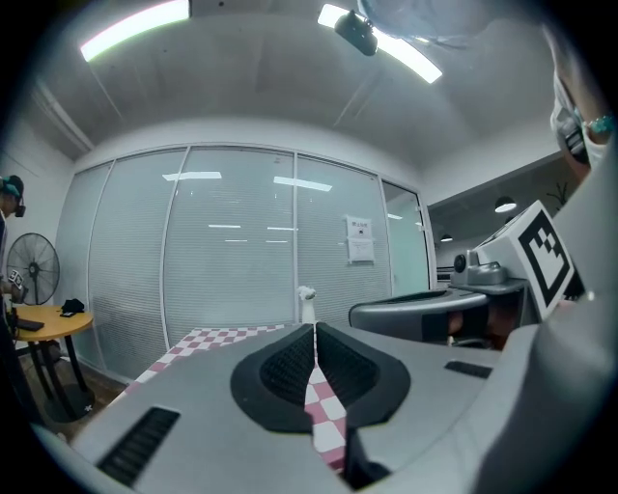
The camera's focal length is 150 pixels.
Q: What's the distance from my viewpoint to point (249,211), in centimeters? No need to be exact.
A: 115 centimeters
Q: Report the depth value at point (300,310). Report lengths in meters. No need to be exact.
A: 1.15 meters
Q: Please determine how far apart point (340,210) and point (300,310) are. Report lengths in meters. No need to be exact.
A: 1.01 meters
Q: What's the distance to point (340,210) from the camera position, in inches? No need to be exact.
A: 56 inches
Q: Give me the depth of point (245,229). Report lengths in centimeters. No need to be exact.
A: 112 centimeters
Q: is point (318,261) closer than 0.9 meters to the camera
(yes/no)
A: no
